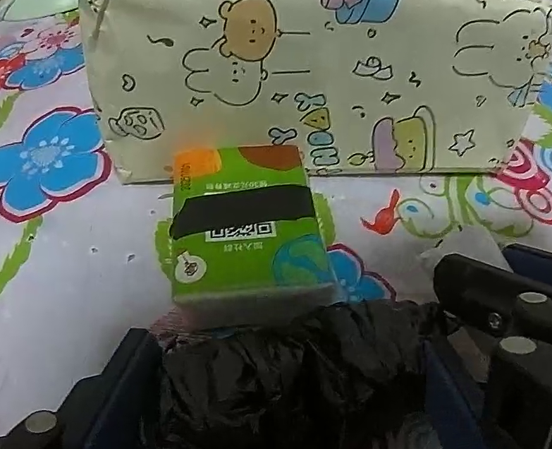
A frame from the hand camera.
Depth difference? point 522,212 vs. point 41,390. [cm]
6.6cm

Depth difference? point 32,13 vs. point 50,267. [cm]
19.7cm

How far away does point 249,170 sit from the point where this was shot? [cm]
16.6cm

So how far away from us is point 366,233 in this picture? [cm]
18.0cm

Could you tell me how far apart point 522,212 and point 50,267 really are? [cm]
22.0cm

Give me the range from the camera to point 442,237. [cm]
18.0cm

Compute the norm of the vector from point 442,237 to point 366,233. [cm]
3.4cm

